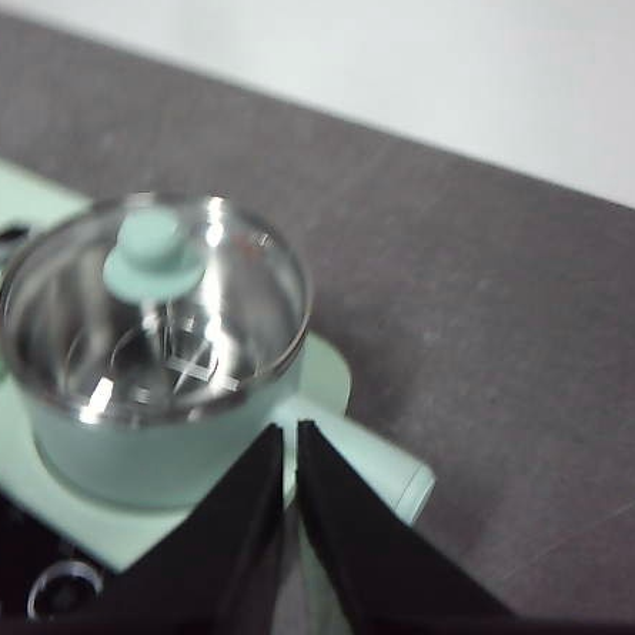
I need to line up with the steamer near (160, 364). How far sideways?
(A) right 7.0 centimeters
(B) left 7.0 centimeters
B
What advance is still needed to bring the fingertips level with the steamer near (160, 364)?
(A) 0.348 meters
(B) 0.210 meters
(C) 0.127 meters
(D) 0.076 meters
B
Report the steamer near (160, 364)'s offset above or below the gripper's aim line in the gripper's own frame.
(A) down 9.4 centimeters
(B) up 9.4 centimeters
A
